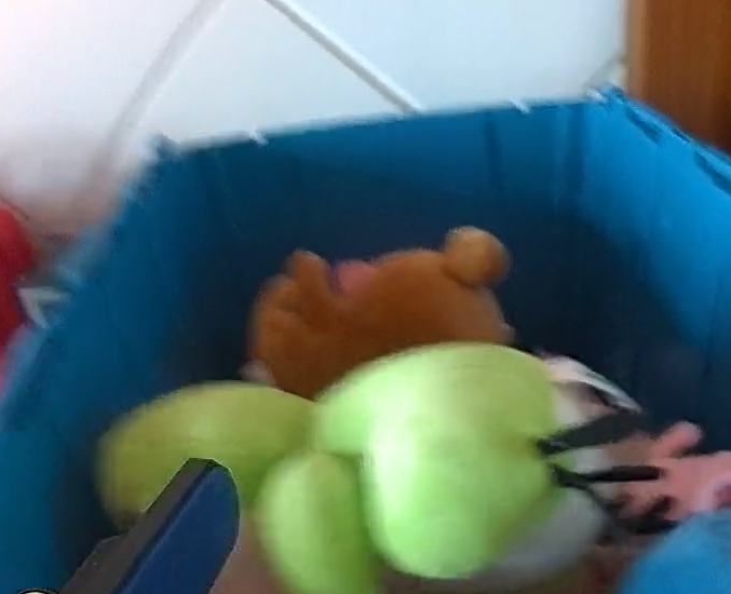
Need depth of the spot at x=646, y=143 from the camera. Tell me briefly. 0.455 m, roughly.
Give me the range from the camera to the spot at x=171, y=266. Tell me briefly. Around 0.472 m.
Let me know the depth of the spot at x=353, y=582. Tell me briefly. About 0.205 m.
